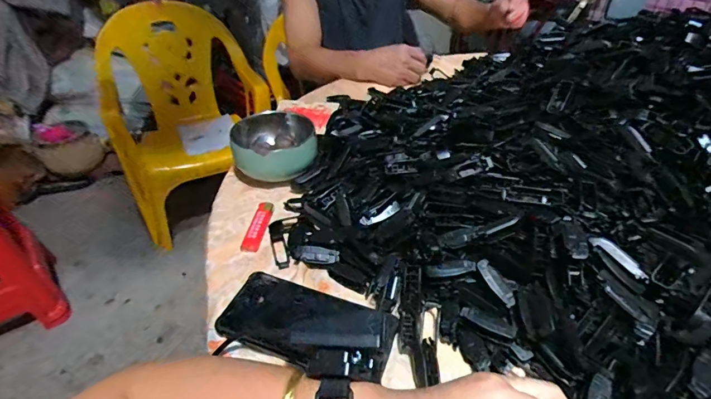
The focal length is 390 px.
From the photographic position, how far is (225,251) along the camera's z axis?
0.454 m

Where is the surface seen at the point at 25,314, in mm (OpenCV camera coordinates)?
(-984, 342, 1151)

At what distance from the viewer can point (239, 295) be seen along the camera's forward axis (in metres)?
0.395

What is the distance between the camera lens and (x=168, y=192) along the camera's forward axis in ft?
4.563

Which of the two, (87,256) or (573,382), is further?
(87,256)

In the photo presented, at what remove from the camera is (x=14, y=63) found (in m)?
1.366

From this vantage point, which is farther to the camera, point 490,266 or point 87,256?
point 87,256

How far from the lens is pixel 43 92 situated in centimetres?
172.7

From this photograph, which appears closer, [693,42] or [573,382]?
[573,382]

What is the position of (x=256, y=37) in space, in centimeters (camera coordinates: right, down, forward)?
(-63.0, -103.4, 245.4)

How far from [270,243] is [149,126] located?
1.618 meters

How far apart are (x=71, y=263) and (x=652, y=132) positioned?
5.859ft

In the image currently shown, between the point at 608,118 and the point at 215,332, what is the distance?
0.473 m

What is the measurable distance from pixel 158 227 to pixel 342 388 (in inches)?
58.62

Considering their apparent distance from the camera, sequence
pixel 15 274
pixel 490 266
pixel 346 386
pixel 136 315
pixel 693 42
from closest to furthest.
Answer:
pixel 346 386 < pixel 490 266 < pixel 693 42 < pixel 15 274 < pixel 136 315

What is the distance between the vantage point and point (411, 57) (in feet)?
2.708

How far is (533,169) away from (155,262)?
58.94 inches

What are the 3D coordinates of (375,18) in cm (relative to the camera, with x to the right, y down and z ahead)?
(6.3, -56.1, 119.5)

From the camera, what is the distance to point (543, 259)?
35.7 centimetres

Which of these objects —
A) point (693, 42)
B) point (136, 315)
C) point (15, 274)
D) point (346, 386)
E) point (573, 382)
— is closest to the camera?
point (346, 386)

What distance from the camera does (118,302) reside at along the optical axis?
1.362m

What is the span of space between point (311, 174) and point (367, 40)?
82.3 cm

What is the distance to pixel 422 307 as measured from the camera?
0.383m
